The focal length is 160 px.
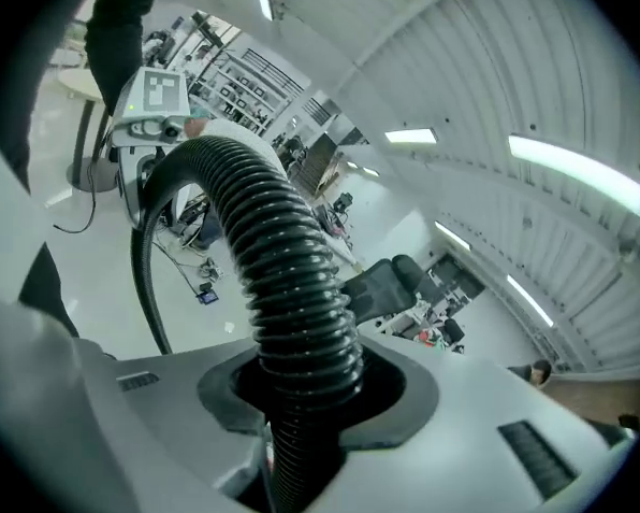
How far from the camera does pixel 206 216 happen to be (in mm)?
1084

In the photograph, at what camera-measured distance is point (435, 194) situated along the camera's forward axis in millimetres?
3392

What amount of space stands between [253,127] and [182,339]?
4.212 m

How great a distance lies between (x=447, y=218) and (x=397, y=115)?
300.8 cm

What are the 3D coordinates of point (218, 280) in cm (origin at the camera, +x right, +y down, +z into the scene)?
(-81.1, 19.5, 117.4)

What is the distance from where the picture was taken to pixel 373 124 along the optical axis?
3016mm

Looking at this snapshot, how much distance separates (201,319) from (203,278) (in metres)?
0.339

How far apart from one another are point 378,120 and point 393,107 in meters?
0.801

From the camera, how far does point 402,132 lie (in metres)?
1.973

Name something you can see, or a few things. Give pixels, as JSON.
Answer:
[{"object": "hose", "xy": [291, 299]}]

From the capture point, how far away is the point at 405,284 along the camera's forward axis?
1.110m

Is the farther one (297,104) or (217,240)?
(297,104)

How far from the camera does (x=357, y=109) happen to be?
287.5 centimetres

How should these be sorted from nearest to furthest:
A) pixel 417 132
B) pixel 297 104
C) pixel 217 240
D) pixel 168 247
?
pixel 168 247, pixel 217 240, pixel 417 132, pixel 297 104

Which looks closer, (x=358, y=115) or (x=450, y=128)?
(x=450, y=128)

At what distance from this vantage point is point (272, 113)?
2.901 meters

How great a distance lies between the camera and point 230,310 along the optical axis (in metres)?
1.092

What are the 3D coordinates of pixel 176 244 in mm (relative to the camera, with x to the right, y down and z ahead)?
(-1134, -84, 1036)
